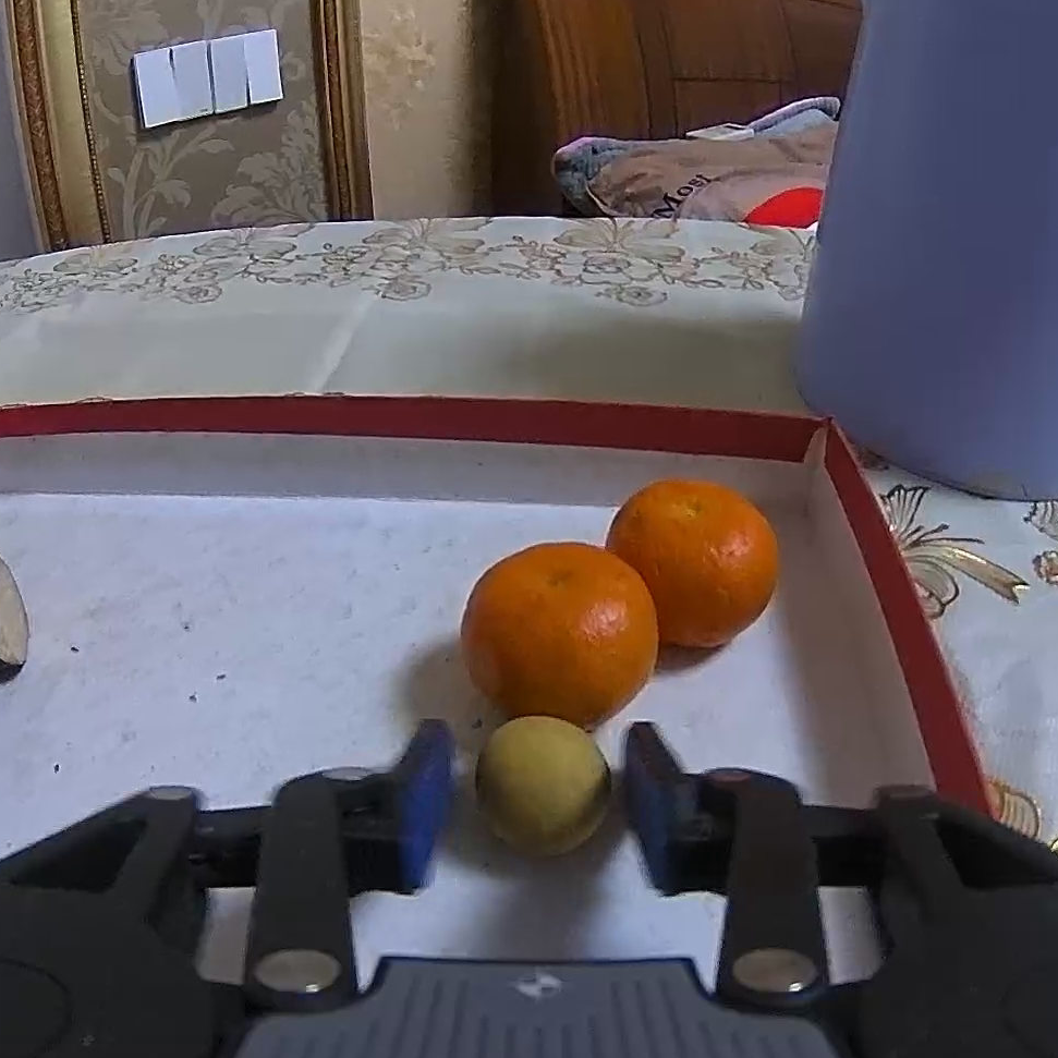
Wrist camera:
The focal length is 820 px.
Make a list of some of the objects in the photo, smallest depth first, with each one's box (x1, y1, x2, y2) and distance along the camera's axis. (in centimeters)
- white light switch: [133, 48, 183, 129], 73.8 cm
- white light switch: [170, 41, 215, 120], 74.6 cm
- white light switch: [208, 35, 250, 113], 76.3 cm
- white light switch: [242, 29, 283, 105], 79.2 cm
- folded clothes pile: [552, 97, 839, 228], 97.9 cm

